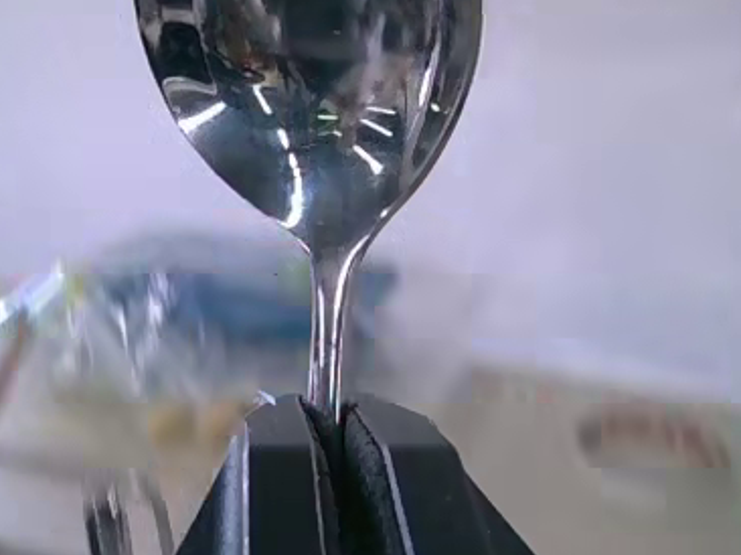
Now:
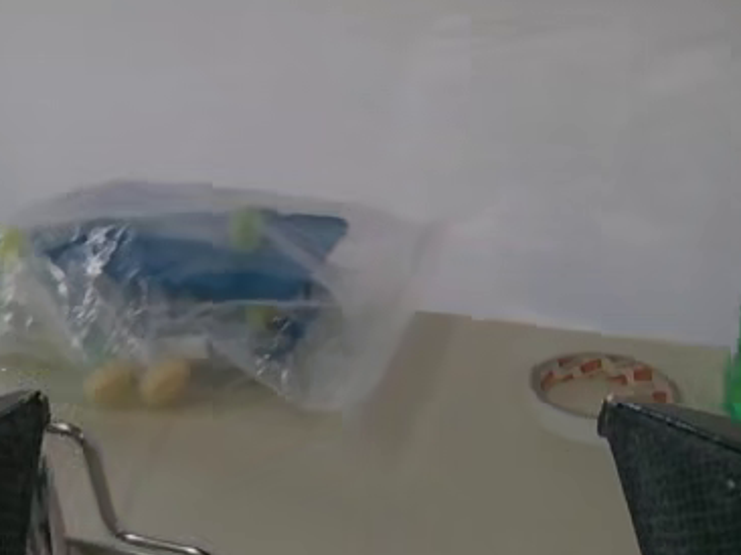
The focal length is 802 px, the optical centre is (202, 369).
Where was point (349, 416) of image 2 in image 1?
hidden
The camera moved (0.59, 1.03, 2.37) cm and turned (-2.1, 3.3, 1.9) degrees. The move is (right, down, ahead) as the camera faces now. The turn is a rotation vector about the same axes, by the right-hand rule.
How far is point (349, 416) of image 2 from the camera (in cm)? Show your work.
Same point in image 1: hidden, so can't triangulate
Depth ≈ 53.5 cm
